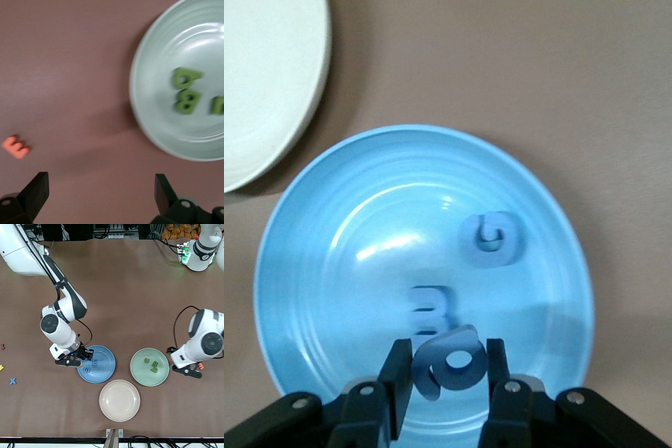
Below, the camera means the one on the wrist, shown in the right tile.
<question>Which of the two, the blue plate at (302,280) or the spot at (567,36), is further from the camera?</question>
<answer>the blue plate at (302,280)</answer>
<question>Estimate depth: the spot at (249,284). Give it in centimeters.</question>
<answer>around 26.9 centimeters</answer>
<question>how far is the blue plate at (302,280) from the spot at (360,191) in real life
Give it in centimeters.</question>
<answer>around 6.9 centimeters</answer>
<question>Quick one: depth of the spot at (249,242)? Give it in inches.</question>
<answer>around 10.5 inches</answer>
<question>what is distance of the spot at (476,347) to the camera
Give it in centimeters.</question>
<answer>around 14.5 centimeters</answer>
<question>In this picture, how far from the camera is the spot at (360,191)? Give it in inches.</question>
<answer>around 8.8 inches</answer>
